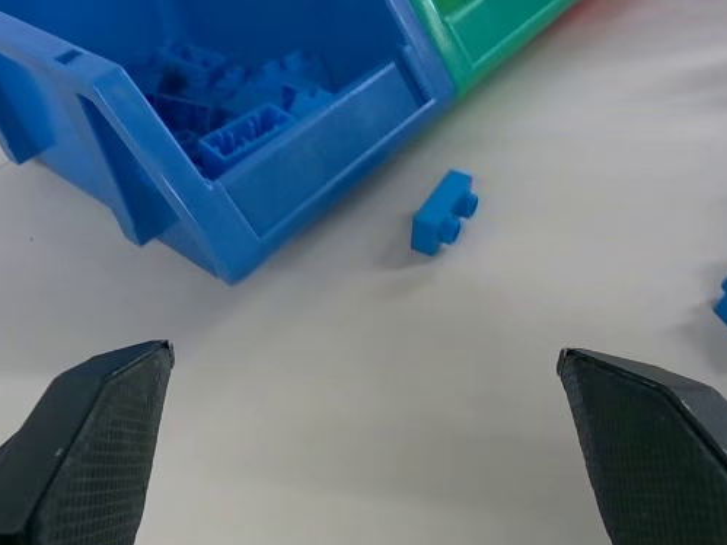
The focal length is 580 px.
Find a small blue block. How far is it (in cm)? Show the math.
Location: (453, 203)
Edge pixels: (417, 251), (471, 181)
Size in the image = sqrt((471 - 417)**2 + (251 - 181)**2) = 88 px
Physical size ~ 3.3 cm
Depth = focal length * physical size / size in the image = 580 * 3.3 / 88 = 21.8 cm
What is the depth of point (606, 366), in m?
0.087
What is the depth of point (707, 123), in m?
0.238
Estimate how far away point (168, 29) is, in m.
0.280
